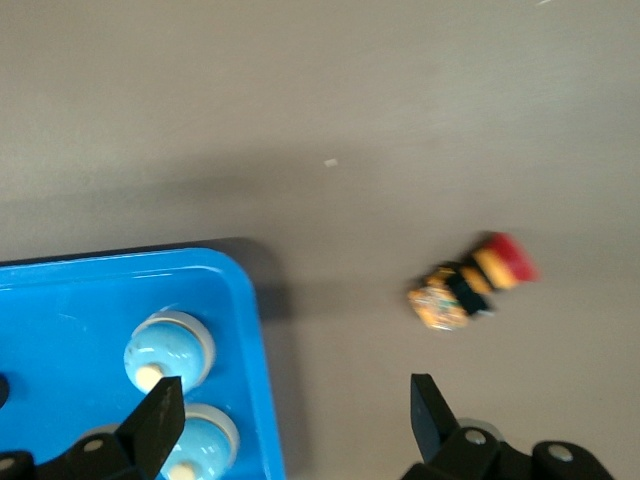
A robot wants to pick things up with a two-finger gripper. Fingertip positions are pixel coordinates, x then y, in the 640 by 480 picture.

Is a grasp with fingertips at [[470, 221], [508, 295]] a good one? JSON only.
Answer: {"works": true}

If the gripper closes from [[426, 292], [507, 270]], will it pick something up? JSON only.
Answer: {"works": false, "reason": "too_narrow"}

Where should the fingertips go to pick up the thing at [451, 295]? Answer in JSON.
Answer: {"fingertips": [[409, 308], [513, 232]]}

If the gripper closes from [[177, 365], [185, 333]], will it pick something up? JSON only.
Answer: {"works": false, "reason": "finger_hits_object"}

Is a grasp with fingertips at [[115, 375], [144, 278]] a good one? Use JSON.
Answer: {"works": false, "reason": "slips"}

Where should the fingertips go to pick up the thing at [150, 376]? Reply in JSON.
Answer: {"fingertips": [[165, 384], [179, 307]]}

